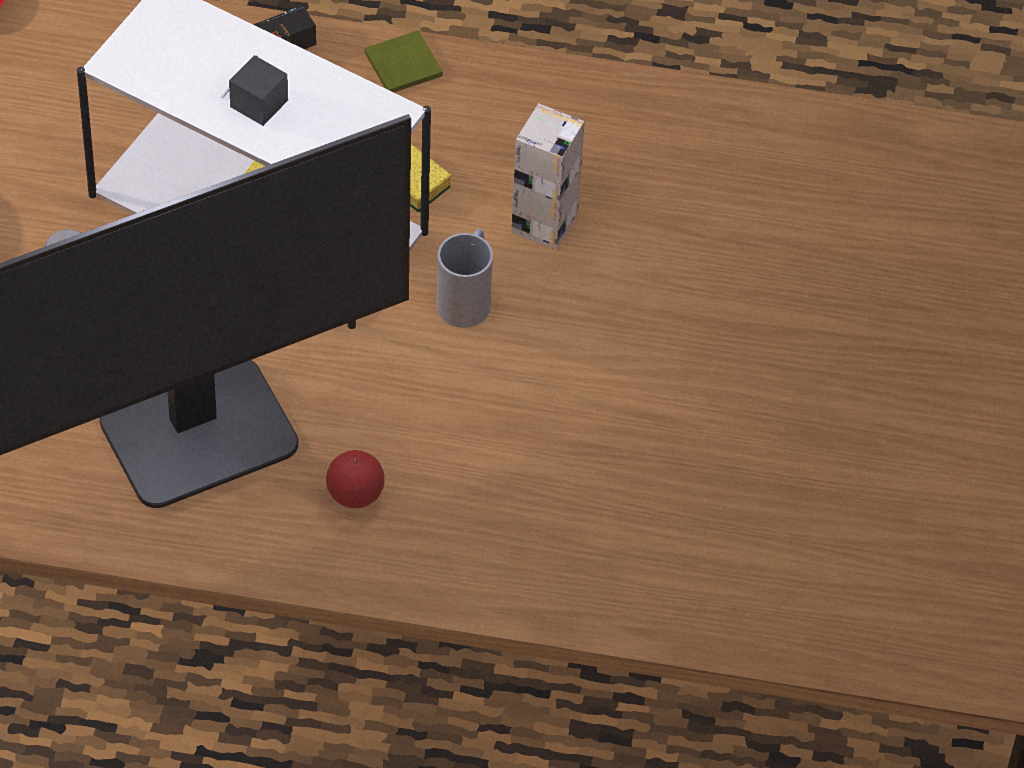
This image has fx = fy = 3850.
In this picture, how far from the camera is the tile located at (403, 62) (cm)? No need to be exact. Tell me briefly. Approximately 528 cm.
what is distance of the cube located at (258, 90) to the camera
Give it in cm. No need to be exact. Tell me briefly. 485 cm, roughly.
Could you estimate how far the surface at (719, 705) is from the camera (cm)? No need to be exact. Tell me briefly. Approximately 547 cm.
For this image, determine the depth of the surface at (371, 61). Give it in cm. No need to be exact. Tell me briefly. 528 cm, roughly.
From this vantage point, how far off is the mug located at (464, 279) (cm)? No need to be exact. Tell me briefly. About 495 cm.
How far does the box located at (547, 176) lie from the point of view of this shot (cm)? No need to be exact. Tell me briefly. Roughly 499 cm.
If I'm looking through this camera, how far away is the surface at (128, 109) (cm)? No need to be exact. Answer in a sentence. It's 523 cm away.
